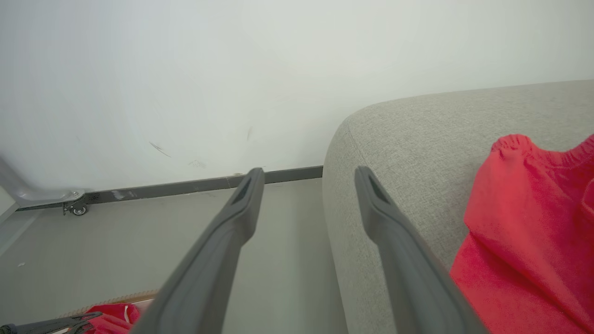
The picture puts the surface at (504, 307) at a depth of 11 centimetres.
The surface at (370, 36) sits 52 centimetres from the camera.
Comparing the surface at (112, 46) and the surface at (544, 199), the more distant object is the surface at (112, 46).
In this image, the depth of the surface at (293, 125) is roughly 67 centimetres.
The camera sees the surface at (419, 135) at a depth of 27 centimetres.
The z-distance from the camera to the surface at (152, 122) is 63 centimetres.
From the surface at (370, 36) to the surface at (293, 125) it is 29 centimetres.
